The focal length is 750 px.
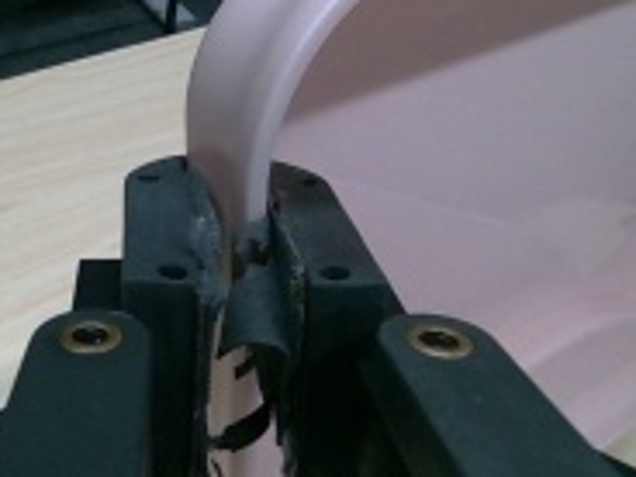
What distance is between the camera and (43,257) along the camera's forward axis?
1.284 feet

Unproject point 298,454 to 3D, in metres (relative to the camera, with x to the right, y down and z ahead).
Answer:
(-0.003, 0.024, 0.085)

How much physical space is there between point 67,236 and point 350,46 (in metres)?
0.302

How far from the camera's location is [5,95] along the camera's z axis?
0.475 m

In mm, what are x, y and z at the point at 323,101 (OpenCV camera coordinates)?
(1, -27, 147)

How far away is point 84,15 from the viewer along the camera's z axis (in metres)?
1.664

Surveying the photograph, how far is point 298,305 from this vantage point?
0.082m

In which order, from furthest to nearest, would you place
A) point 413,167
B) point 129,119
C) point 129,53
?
point 129,53, point 129,119, point 413,167

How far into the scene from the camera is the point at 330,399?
3.30 inches

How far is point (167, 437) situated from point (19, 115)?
43.5 centimetres

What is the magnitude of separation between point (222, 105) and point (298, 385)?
0.125 ft

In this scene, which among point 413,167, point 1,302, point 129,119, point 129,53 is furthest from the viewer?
point 129,53

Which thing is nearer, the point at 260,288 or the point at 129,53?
the point at 260,288

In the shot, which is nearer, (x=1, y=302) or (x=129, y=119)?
(x=1, y=302)

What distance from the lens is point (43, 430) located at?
59mm

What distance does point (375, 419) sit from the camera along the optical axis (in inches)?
3.17

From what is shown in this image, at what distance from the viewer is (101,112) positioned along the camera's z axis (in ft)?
1.588

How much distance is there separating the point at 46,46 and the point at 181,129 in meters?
1.228

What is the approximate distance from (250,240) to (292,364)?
0.066 feet

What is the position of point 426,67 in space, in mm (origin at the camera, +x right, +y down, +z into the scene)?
(23, -38, 171)

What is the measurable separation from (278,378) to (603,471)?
35 millimetres

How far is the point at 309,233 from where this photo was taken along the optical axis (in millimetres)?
91

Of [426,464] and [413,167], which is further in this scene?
[413,167]
